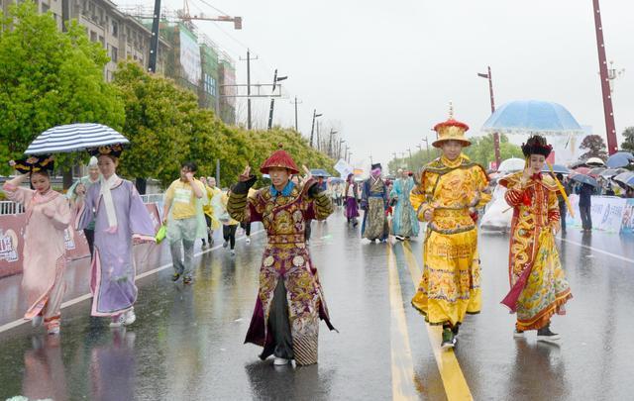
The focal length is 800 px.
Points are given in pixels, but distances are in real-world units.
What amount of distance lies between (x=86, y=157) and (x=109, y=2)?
4612 centimetres

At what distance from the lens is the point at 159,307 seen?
9266mm

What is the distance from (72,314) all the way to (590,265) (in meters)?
8.23

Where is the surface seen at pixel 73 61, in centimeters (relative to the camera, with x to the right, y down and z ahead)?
(-656, -374, 2159)

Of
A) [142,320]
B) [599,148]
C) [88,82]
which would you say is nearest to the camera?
[142,320]

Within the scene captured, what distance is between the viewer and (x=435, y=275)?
6.76 meters

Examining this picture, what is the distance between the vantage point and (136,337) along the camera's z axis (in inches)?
295

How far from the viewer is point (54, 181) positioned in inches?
1863

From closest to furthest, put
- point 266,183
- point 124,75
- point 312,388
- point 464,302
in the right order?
1. point 312,388
2. point 464,302
3. point 124,75
4. point 266,183

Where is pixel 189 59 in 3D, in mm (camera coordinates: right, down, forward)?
(-12377, -13678, 77812)

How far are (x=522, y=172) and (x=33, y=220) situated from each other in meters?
4.81

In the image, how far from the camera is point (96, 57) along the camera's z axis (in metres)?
23.9

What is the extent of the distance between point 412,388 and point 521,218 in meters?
2.41

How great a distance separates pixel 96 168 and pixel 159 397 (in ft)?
14.5

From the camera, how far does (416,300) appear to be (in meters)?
7.06

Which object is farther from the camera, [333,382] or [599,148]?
[599,148]

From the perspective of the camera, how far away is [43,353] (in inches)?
269

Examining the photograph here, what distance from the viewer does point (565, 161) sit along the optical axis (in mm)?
43125

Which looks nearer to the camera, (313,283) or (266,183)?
(313,283)

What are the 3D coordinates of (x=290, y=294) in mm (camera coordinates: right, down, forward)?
(-203, 726, 6176)

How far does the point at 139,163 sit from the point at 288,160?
24792 mm

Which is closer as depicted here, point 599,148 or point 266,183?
point 266,183

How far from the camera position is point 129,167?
3033cm
